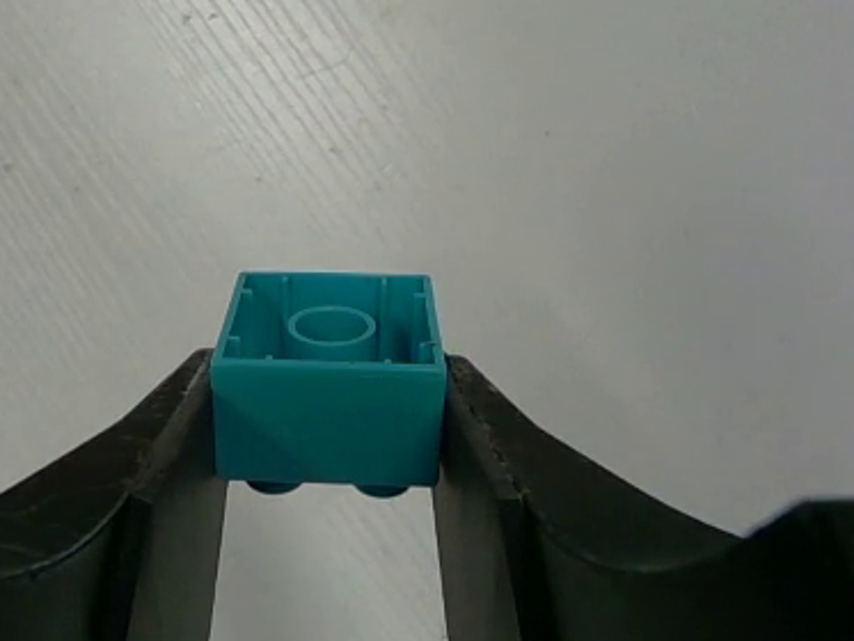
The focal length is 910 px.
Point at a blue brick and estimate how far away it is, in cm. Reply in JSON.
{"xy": [326, 362], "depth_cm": 12.3}
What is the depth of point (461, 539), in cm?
10.6
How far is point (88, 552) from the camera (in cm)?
6.9
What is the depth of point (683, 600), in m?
0.044
